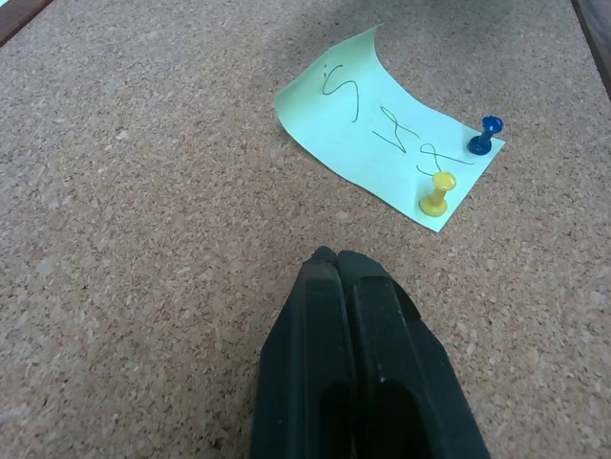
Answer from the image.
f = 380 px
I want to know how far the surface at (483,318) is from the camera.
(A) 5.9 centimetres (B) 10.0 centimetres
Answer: (B)
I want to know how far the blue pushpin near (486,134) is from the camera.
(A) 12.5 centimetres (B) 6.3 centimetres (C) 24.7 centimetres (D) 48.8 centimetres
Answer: (A)
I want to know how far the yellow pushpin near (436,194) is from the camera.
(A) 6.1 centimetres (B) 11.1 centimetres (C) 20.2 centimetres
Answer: (B)
